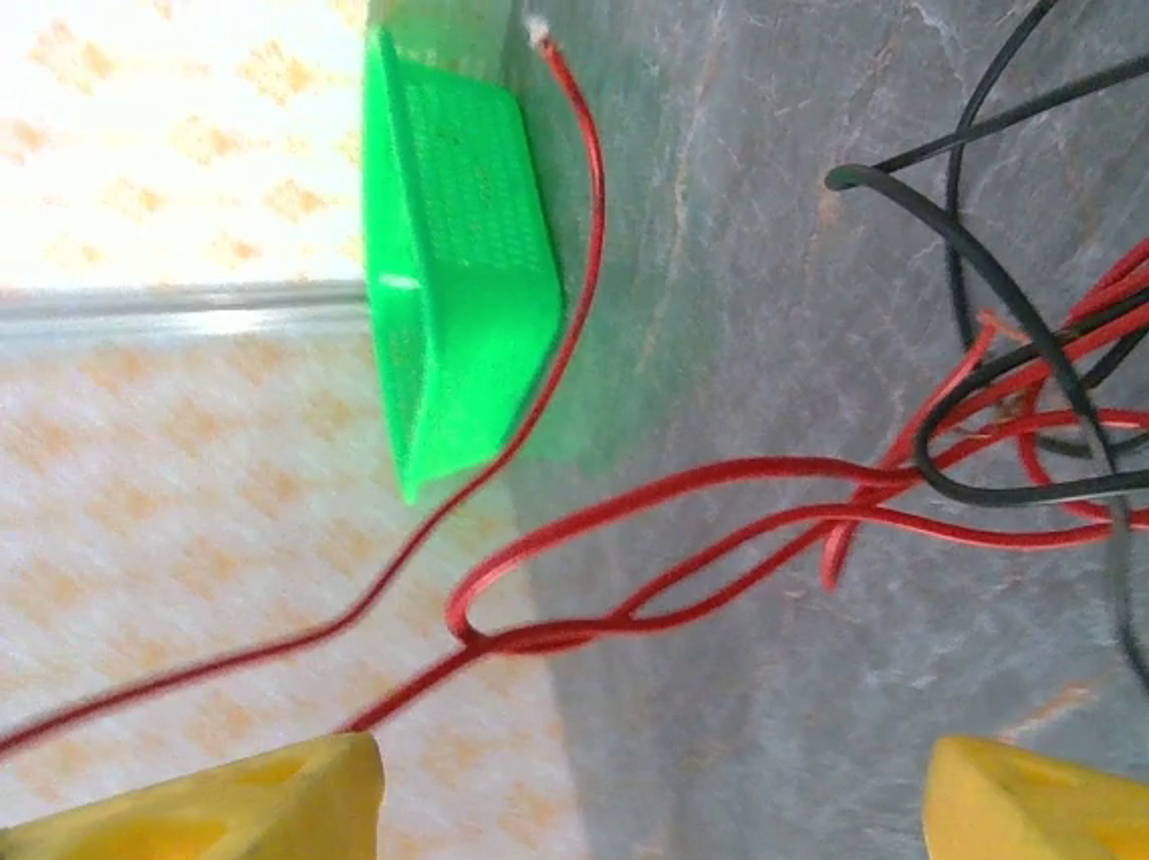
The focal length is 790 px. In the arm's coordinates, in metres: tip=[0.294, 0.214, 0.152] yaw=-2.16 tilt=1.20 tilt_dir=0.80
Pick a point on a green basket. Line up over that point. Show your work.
Green basket: at (464, 282)
Where the gripper would land: right of the picture
Offset right in the picture ≈ -0.425 m
Offset up in the picture ≈ 0.040 m
Picture right, in the arm's axes = (cos(yaw), sin(yaw)) = (cos(-2.16), sin(-2.16)) = (-0.556, -0.831)
Picture up, in the arm's axes = (-sin(yaw), cos(yaw)) = (0.831, -0.556)
Move = offset right · picture right + offset up · picture up = -0.425 · (-0.556, -0.831) + 0.040 · (0.831, -0.556) = (0.270, 0.331) m
Goal = tip + move = (0.294, 0.214) + (0.270, 0.331) = (0.564, 0.545) m
Length of the move = √(0.270² + 0.331²) = 0.427 m
Already lined up (within 0.02 m)? 0.427 ≥ 0.02, so no
